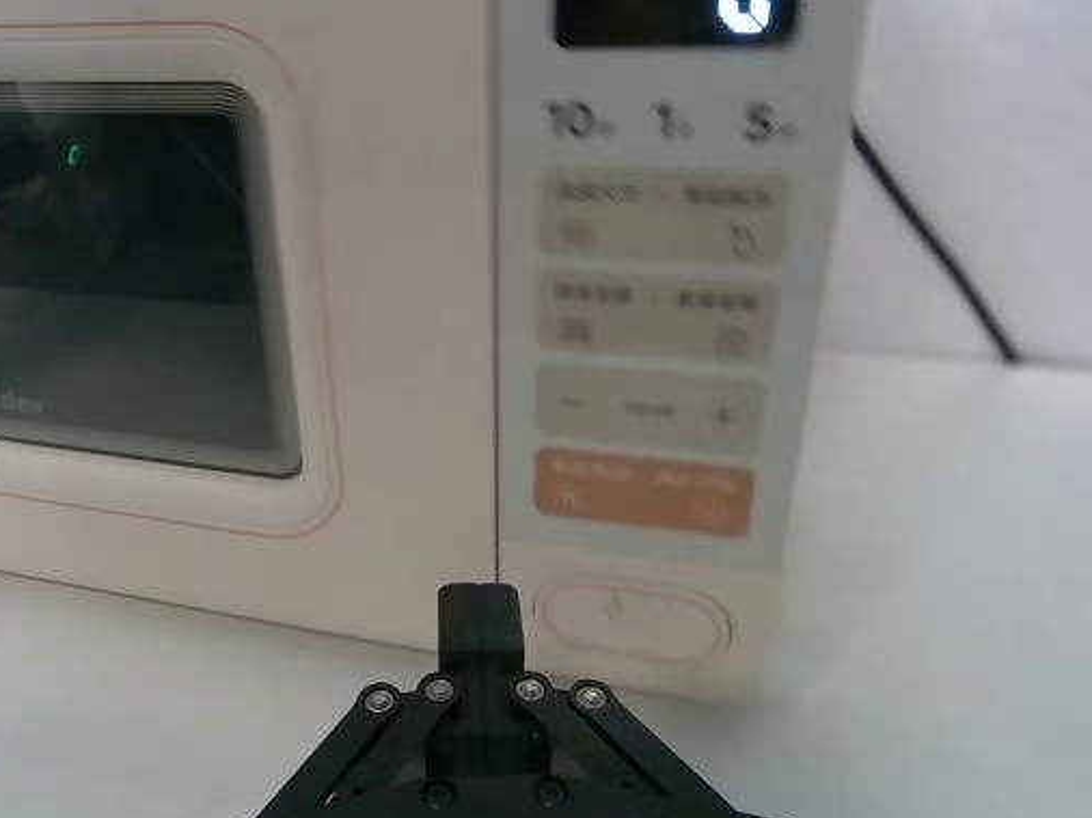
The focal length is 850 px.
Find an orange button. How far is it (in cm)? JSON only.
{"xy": [642, 495], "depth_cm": 23.7}
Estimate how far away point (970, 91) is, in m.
0.440
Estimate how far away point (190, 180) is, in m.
0.234
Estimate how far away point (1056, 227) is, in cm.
45.9
